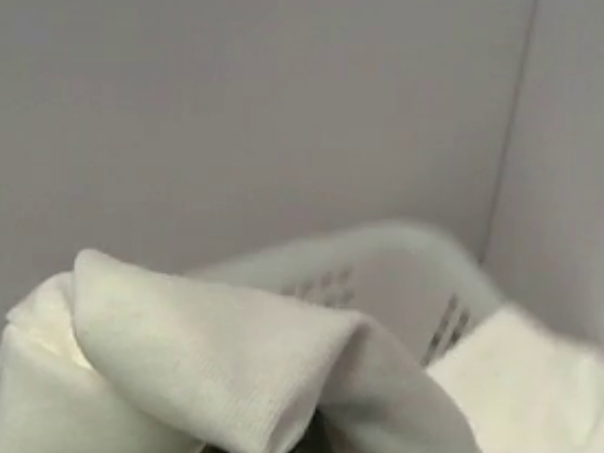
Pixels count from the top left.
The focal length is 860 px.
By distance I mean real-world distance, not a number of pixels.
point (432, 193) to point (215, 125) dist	12.5 centimetres.
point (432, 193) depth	43.3 centimetres.
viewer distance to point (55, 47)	31.9 centimetres.
